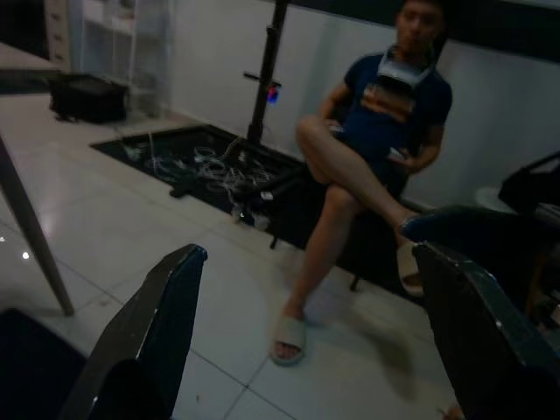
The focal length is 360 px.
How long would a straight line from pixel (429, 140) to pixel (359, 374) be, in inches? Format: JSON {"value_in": 36.8}
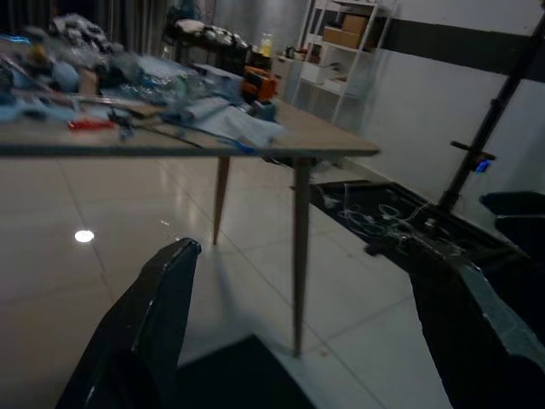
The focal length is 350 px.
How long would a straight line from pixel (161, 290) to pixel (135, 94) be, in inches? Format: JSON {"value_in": 27.5}
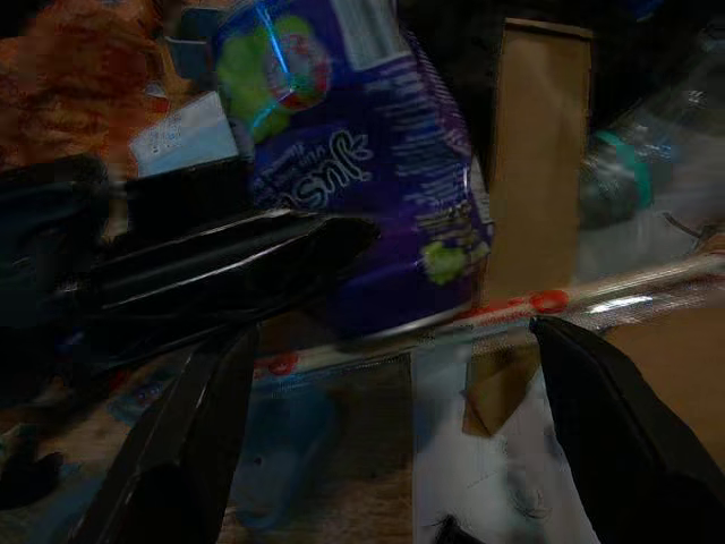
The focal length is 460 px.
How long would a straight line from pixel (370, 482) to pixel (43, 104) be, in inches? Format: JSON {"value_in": 10.5}
